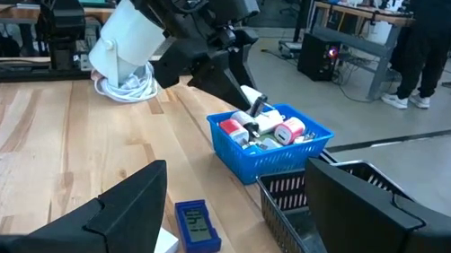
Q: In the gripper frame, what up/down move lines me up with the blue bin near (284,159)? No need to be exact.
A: down 12 centimeters
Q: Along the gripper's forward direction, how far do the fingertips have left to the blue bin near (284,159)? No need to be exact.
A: 25 centimeters
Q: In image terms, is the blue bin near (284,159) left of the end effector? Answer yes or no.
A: no
